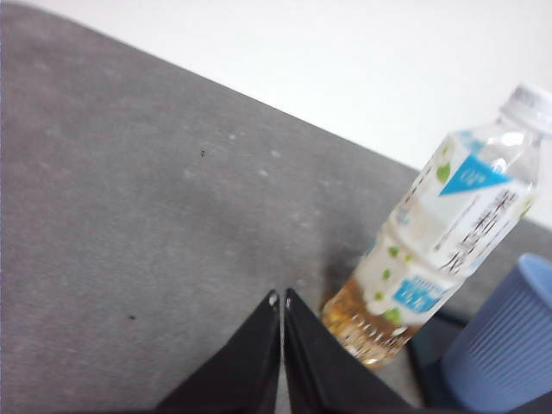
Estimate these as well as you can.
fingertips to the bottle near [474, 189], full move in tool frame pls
Right 10.5 cm, up 0.4 cm, forward 10.2 cm.
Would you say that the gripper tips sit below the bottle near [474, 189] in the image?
Yes.
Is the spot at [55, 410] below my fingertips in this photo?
Yes.
